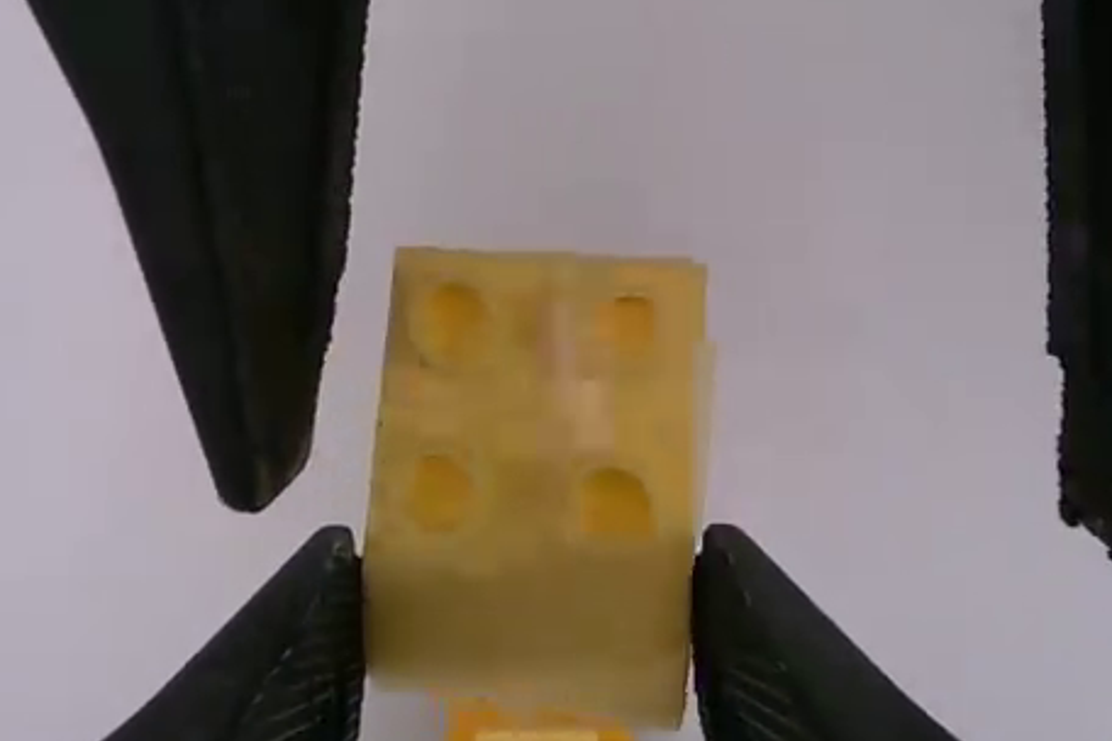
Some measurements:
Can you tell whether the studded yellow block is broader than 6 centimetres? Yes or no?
No
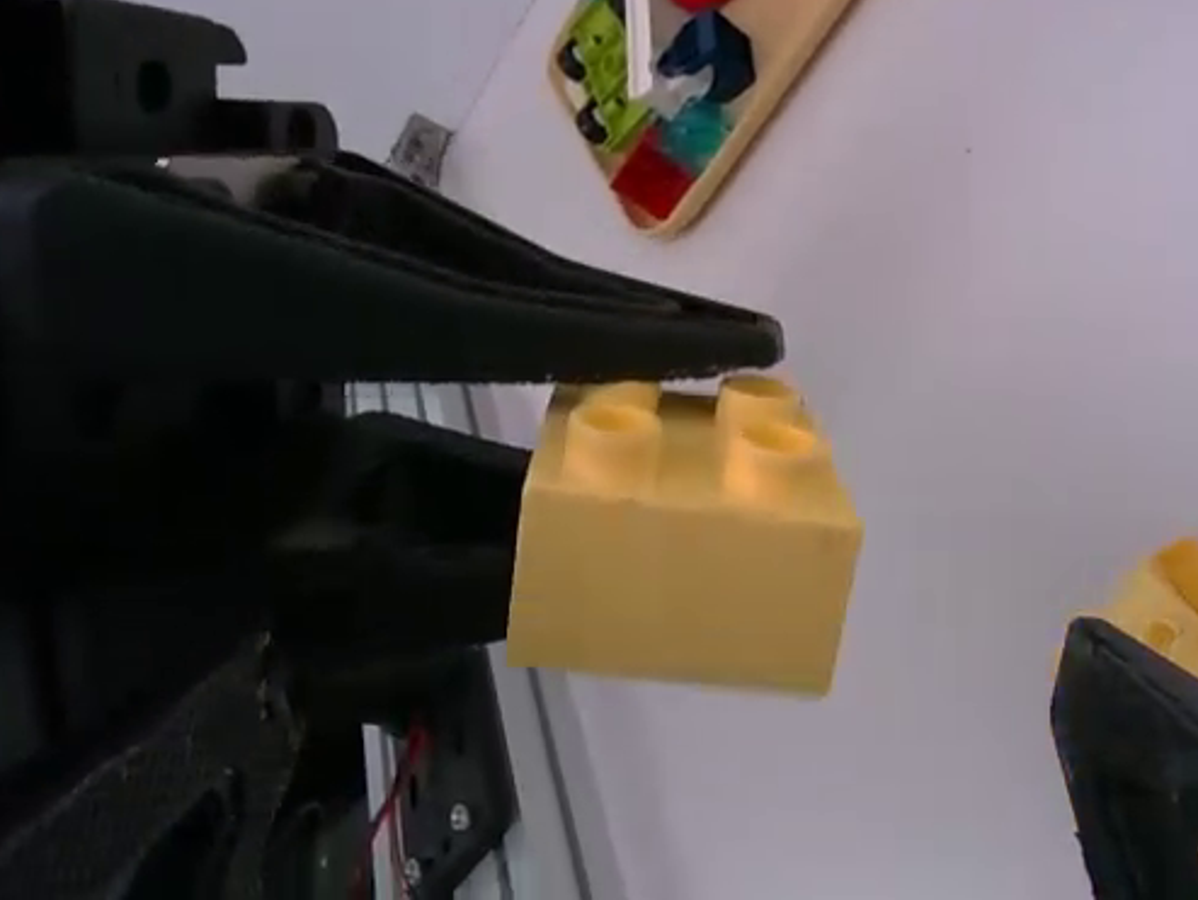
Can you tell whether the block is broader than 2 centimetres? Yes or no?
Yes
